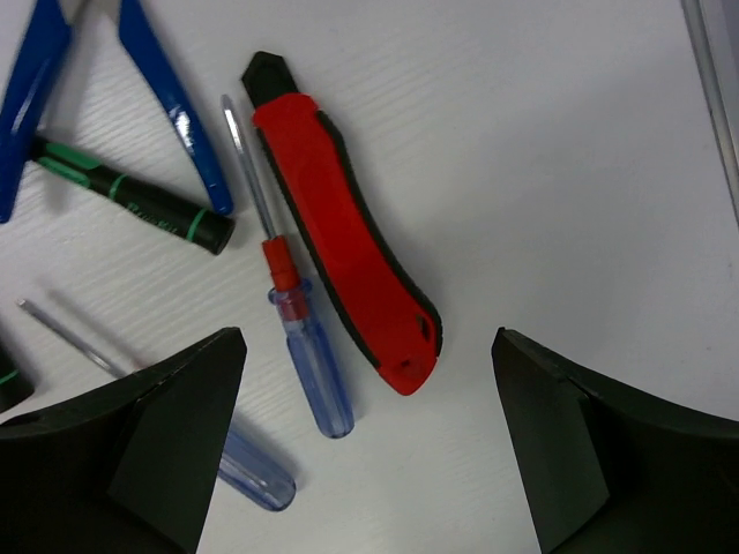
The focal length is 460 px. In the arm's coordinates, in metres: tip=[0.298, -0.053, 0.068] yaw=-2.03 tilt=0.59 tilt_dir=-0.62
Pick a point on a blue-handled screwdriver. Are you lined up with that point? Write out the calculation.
Blue-handled screwdriver: pixel (306, 347)
Spot straight below the gripper: (356, 293)
Error right in the picture ≈ -0.022 m
Error up in the picture ≈ -0.027 m
Picture right, in the arm's axes = (cos(yaw), sin(yaw)) = (cos(-2.03), sin(-2.03)) = (-0.443, -0.896)
Picture up, in the arm's axes = (-sin(yaw), cos(yaw)) = (0.896, -0.443)
Move = error right · picture right + error up · picture up = -0.022 · (-0.443, -0.896) + (-0.027) · (0.896, -0.443) = (-0.014, 0.032) m
Target = tip + move = (0.298, -0.053) + (-0.014, 0.032) = (0.284, -0.021) m
Length of the move = √((-0.014)² + 0.032²) = 0.035 m
Lined up (within 0.02 m)? 0.035 ≥ 0.02, so no
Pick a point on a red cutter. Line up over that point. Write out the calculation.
Red cutter: pixel (348, 230)
Spot straight below the gripper: (356, 293)
Error right in the picture ≈ -0.003 m
Error up in the picture ≈ 0.028 m
Picture right, in the arm's axes = (cos(yaw), sin(yaw)) = (cos(-2.03), sin(-2.03)) = (-0.443, -0.896)
Picture up, in the arm's axes = (-sin(yaw), cos(yaw)) = (0.896, -0.443)
Move = error right · picture right + error up · picture up = -0.003 · (-0.443, -0.896) + 0.028 · (0.896, -0.443) = (0.026, -0.010) m
Target = tip + move = (0.298, -0.053) + (0.026, -0.010) = (0.324, -0.063) m
Length of the move = √(0.026² + (-0.010)²) = 0.028 m
Lined up to begin with (within 0.02 m)? 0.028 ≥ 0.02, so no
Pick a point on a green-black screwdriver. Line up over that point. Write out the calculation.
Green-black screwdriver: pixel (127, 196)
Spot straight below the gripper: (356, 293)
Error right in the picture ≈ -0.091 m
Error up in the picture ≈ 0.043 m
Picture right, in the arm's axes = (cos(yaw), sin(yaw)) = (cos(-2.03), sin(-2.03)) = (-0.443, -0.896)
Picture up, in the arm's axes = (-sin(yaw), cos(yaw)) = (0.896, -0.443)
Move = error right · picture right + error up · picture up = -0.091 · (-0.443, -0.896) + 0.043 · (0.896, -0.443) = (0.079, 0.062) m
Target = tip + move = (0.298, -0.053) + (0.079, 0.062) = (0.377, 0.009) m
Length of the move = √(0.079² + 0.062²) = 0.100 m
Lined up to begin with (within 0.02 m)? 0.100 ≥ 0.02, so no
